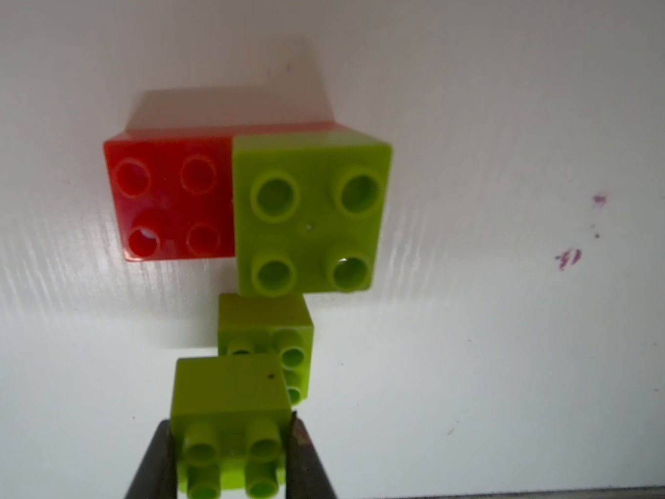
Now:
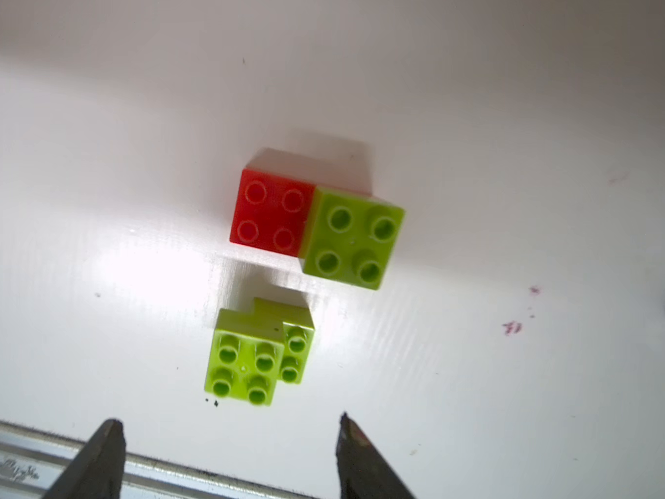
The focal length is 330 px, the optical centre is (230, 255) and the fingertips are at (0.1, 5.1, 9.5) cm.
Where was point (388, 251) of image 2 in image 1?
[374, 228]
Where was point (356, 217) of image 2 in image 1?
[302, 186]
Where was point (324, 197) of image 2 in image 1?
[241, 161]
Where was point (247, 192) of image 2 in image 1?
[118, 181]
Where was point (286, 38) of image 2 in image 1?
out of view
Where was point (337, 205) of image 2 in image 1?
[264, 173]
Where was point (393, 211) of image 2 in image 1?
[370, 152]
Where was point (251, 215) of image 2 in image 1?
[138, 217]
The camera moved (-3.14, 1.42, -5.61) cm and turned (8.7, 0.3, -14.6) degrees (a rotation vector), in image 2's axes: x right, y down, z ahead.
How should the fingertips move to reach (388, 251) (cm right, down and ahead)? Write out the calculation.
Match in image 1: (374, 228)
Lens distortion: small
With the camera's turn undone = (374, 228) rotated by (-8.7, -0.3, 14.6) degrees = (369, 315)
Disparity in y = 315 - 251 = 64 px
Pixels from centre = 315 - 255 = 60 px
Depth = (focal length × move down - pixels from centre × move ahead) / disparity = (330 × 1.42 - 60 × (-5.61)) / 64 = (468.6 - (-336.6)) / 64 = 805.2 / 64 = 12.6 cm
Right of the camera = (x - centre x) × depth / focal length = (388 - 230) × 12.6 / 330 = 6.0 cm
Down from the camera = (y - centre y) × depth / focal length = (251 - 255) × 12.6 / 330 = -0.2 cm
Offset = (right, down, depth) - fingertips = (6.0, -0.2, 12.6) - (0.1, 5.1, 9.5) = (5.9, -5.3, 3.1) cm
Between the fingers? no
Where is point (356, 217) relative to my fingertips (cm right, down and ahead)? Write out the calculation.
Match in image 1: (302, 186)
Lens distortion: small
With the camera's turn undone = (302, 186) rotated by (-8.7, -0.3, 14.6) degrees = (308, 256)
Disparity in x = 308 - 356 = -48 px
Pixels from centre = 308 - 230 = 78 px
Depth = (focal length × move right - pixels from centre × move ahead) / disparity = (330 × (-3.14) - 78 × (-5.61)) / (-48) = (-1036.2 - (-437.58)) / (-48) = -598.62 / (-48) = 12.5 cm
Right of the camera = (x - centre x) × depth / focal length = (356 - 230) × 12.5 / 330 = 4.8 cm
Down from the camera = (y - centre y) × depth / focal length = (217 - 255) × 12.5 / 330 = -1.4 cm
Offset = (right, down, depth) - fingertips = (4.8, -1.4, 12.5) - (0.1, 5.1, 9.5) = (4.7, -6.5, 3.0) cm
Between the fingers? no
